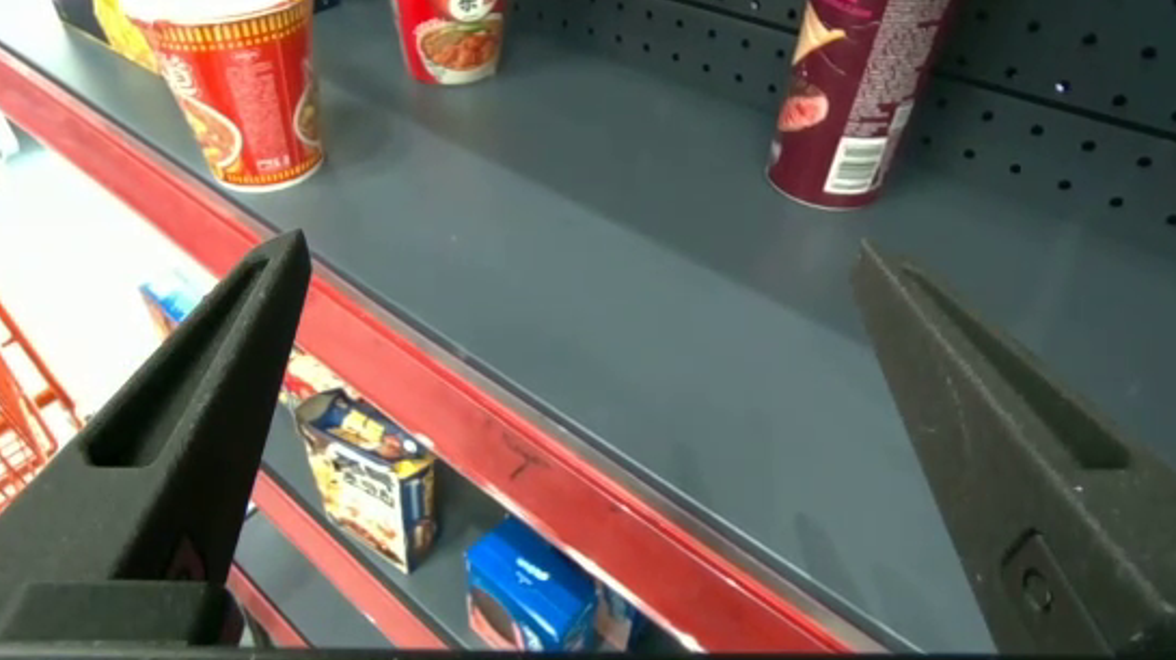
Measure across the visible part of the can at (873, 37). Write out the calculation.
True size ~ 7.2 cm
Edge pixels: (803, 12), (931, 59)
Apparent size = sqrt((931 - 803)**2 + (59 - 12)**2) = 136 px
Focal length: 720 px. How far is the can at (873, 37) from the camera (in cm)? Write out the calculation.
Distance = focal length * true size / apparent size = 720 * 7.2 / 136 = 38.1 cm
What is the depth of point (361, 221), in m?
0.426
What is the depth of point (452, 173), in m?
0.463
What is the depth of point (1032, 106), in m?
0.443
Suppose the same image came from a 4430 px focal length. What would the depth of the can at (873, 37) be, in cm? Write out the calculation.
Distance = focal length * true size / apparent size = 4430 * 7.2 / 136 = 234.5 cm
